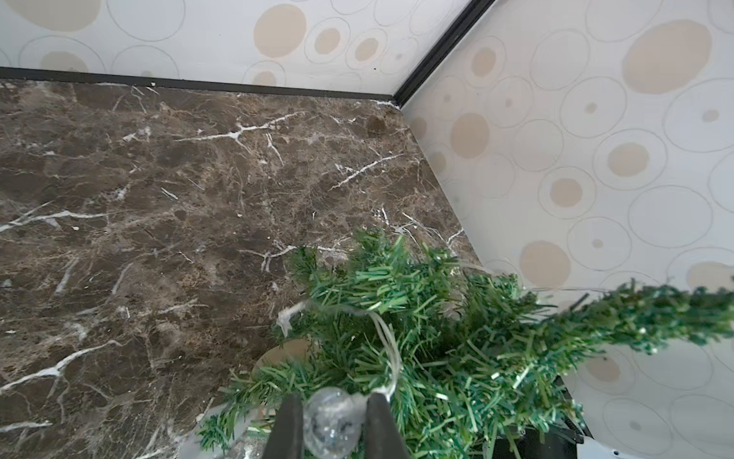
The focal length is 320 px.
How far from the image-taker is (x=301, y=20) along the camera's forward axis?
59.4 centimetres

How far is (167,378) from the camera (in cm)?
35.9

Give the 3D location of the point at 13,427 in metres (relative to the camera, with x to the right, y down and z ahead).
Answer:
(-0.336, 0.176, 0.272)

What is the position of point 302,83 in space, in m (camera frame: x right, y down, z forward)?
(-0.152, -0.317, 0.737)

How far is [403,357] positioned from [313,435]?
11.3cm

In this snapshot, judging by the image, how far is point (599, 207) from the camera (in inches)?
27.43

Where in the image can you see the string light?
(389, 347)

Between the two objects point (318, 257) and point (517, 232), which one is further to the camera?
point (517, 232)

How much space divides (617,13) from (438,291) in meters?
0.695

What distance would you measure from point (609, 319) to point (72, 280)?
0.482m

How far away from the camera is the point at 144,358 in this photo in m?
0.353

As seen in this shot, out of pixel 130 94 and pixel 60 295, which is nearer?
pixel 60 295

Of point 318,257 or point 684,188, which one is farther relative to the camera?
point 684,188

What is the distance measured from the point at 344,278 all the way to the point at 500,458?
523 mm

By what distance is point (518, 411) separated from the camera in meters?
0.185

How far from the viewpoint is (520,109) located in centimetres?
76.2

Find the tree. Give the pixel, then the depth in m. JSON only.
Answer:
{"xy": [449, 340], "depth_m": 0.201}

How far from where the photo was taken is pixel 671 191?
0.623 m

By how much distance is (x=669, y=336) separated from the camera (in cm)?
14.0
